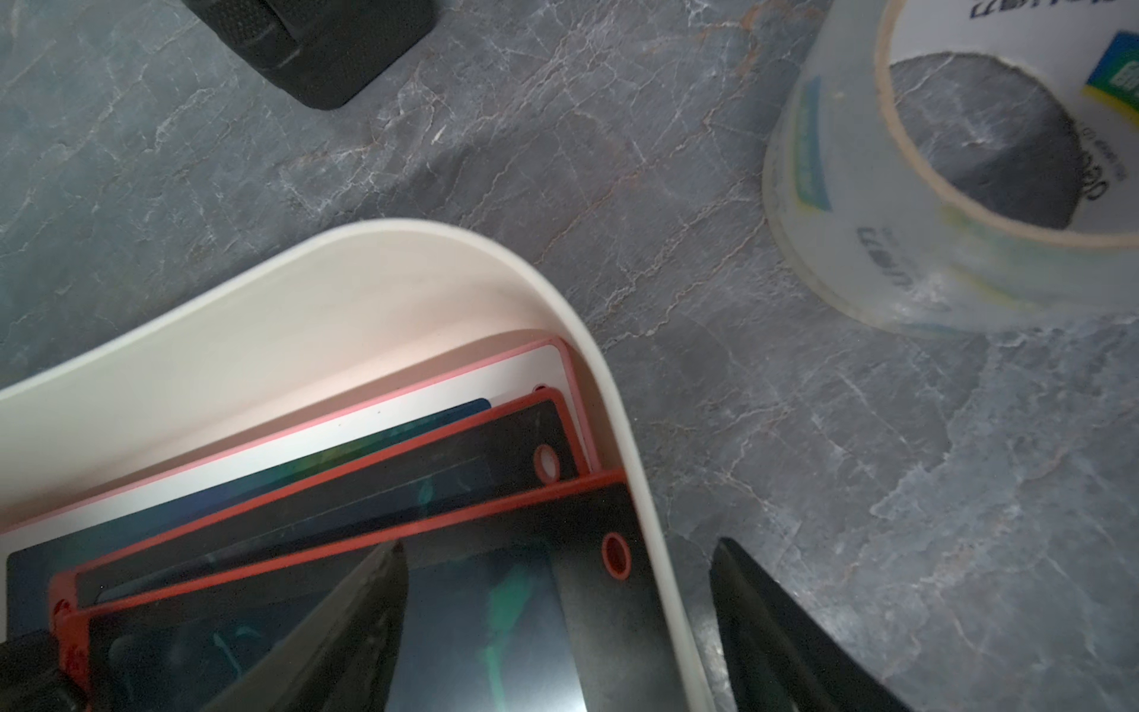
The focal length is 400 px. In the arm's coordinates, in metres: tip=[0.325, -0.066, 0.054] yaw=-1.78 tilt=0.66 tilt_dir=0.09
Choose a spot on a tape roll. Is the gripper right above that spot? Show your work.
Tape roll: at (899, 250)
Spot straight below the gripper: (592, 525)
Error right in the picture ≈ 0.078 m
Error up in the picture ≈ 0.070 m
Picture right, in the arm's axes = (cos(yaw), sin(yaw)) = (cos(-1.78), sin(-1.78)) = (-0.208, -0.978)
Picture up, in the arm's axes = (-sin(yaw), cos(yaw)) = (0.978, -0.208)
Move = error right * picture right + error up * picture up = 0.078 * (-0.208, -0.978) + 0.070 * (0.978, -0.208) = (0.052, -0.091) m
Goal = tip + move = (0.325, -0.066) + (0.052, -0.091) = (0.377, -0.157) m
Distance to move = sqrt(0.052^2 + (-0.091)^2) = 0.105 m
Lined up (within 0.02 m)? 0.105 >= 0.02, so no
